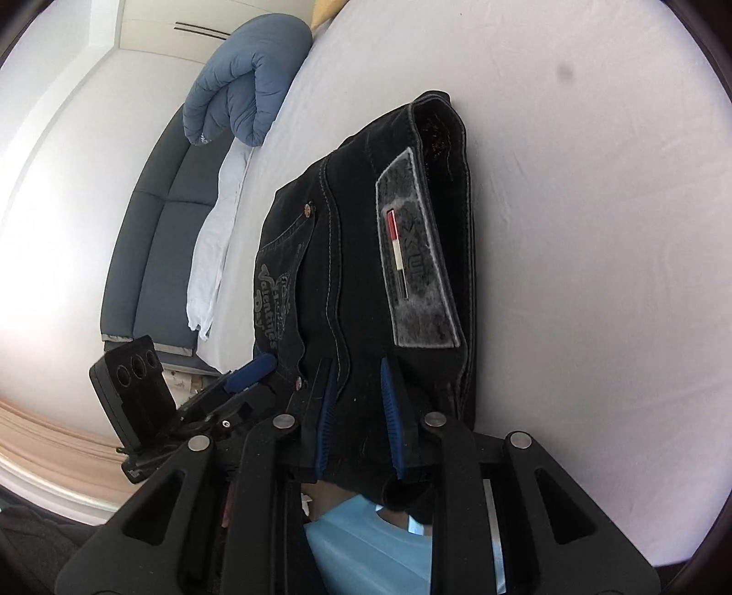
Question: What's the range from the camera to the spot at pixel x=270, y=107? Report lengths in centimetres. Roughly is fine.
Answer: 84

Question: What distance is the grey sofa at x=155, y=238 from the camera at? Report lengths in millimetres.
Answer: 1376

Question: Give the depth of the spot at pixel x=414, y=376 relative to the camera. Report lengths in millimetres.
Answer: 115

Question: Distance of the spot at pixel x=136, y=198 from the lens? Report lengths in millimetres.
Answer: 1284

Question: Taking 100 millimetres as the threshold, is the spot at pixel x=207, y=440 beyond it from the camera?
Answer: nope

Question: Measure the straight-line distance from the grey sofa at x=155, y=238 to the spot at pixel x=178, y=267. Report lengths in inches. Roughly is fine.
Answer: 10

